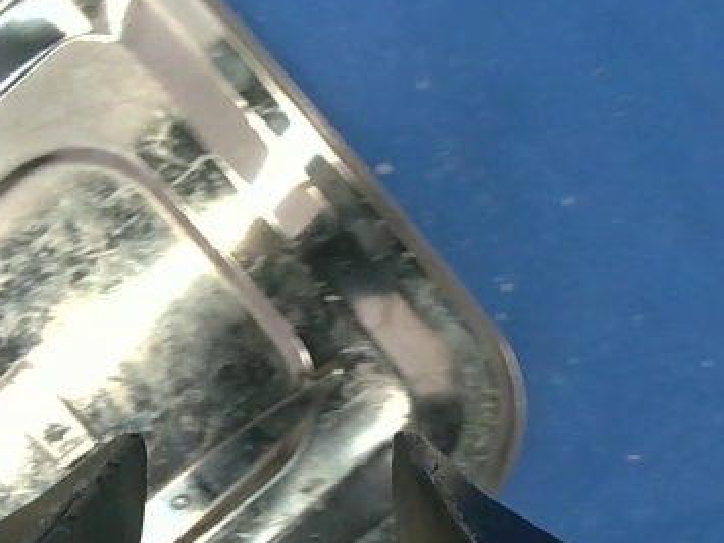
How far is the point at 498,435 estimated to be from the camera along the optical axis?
0.186 meters

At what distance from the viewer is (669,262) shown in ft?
0.612

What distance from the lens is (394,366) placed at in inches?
7.19

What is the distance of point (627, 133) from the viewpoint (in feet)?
0.602

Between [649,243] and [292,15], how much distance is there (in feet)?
0.313

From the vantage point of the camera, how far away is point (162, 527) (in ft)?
0.603

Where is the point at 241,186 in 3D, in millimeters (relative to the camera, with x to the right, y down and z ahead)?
(-27, -19, 177)

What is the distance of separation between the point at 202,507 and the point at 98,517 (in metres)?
0.082

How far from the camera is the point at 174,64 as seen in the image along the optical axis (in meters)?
0.172

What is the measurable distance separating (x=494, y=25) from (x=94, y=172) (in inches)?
3.71

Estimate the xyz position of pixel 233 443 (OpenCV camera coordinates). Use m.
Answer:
(-0.030, 0.040, 0.183)

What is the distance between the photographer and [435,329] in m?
0.182

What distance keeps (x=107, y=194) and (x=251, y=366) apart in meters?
0.051

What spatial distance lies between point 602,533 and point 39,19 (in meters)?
0.175

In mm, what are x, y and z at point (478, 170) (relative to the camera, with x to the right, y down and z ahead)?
(26, -22, 182)

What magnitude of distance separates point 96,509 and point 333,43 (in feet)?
0.371

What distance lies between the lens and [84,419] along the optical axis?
0.592 ft

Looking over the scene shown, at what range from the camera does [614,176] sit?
184 mm
